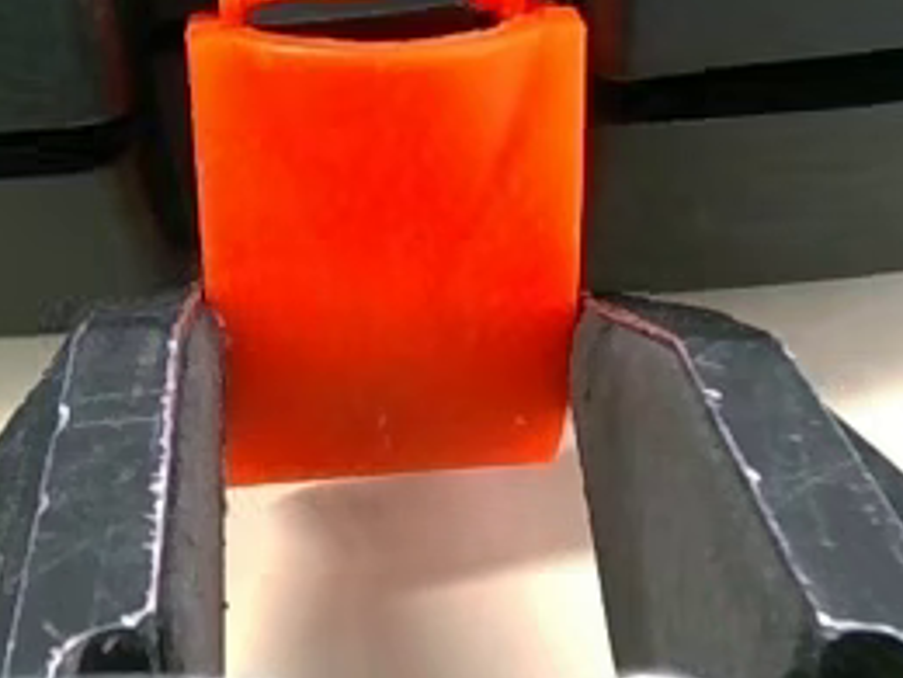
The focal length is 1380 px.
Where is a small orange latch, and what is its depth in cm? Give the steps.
Pixel: (387, 245)
Edges: (196, 224), (584, 200)
Size in the image = sqrt((584 - 196)^2 + (224 - 200)^2) = 389 px
True size ≈ 2.8 cm
Depth = focal length * true size / size in the image = 1380 * 2.8 / 389 = 9.9 cm
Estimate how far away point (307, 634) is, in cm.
11.2
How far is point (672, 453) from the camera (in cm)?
8.1
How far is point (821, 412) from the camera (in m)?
0.08
